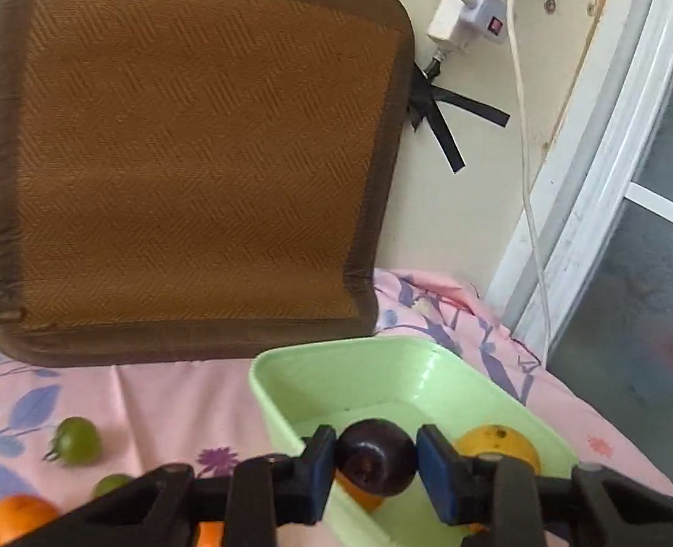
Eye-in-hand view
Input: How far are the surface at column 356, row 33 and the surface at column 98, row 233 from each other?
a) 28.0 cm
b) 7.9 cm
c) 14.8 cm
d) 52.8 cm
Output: a) 28.0 cm
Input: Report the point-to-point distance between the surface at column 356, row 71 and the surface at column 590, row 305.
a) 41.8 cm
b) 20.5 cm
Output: a) 41.8 cm
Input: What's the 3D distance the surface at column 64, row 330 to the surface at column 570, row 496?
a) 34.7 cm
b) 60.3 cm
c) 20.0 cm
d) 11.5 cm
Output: a) 34.7 cm
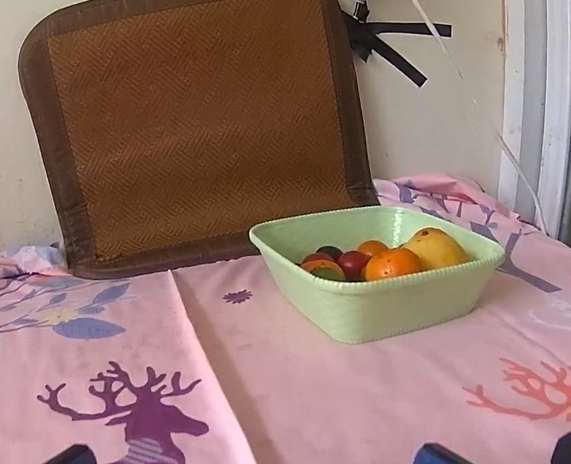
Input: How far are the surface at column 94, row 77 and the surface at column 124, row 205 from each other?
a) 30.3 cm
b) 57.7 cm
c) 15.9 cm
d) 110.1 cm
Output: c) 15.9 cm
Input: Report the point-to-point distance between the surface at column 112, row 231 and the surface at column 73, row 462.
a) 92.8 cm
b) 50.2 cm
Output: b) 50.2 cm
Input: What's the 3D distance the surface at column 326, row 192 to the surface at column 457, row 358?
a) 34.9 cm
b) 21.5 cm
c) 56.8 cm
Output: a) 34.9 cm
